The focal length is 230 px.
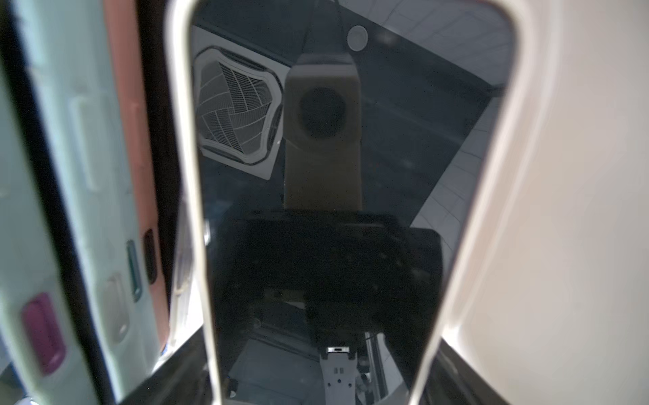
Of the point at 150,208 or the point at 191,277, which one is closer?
the point at 150,208

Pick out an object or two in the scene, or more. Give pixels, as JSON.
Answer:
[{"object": "white-cased phone", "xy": [334, 168]}]

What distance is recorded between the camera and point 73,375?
0.206 feet

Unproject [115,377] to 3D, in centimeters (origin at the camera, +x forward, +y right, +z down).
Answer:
(7.0, -6.2, 5.1)

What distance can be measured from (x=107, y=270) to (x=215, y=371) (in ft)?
0.145

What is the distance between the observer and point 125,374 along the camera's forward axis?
2.91 inches

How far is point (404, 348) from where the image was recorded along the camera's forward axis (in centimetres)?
7.7

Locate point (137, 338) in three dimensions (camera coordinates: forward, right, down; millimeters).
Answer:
(77, -61, 43)

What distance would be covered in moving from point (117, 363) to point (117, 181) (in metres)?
0.053

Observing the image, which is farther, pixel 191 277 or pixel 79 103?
pixel 191 277

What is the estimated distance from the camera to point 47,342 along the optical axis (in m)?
0.056

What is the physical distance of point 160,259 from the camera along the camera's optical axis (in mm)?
91

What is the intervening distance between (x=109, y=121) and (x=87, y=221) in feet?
0.077

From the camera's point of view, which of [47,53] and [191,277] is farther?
[191,277]

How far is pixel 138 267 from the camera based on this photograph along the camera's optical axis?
0.245 feet

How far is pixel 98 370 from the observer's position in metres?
0.068

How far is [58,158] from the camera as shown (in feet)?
0.157

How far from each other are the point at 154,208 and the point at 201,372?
2.14 inches
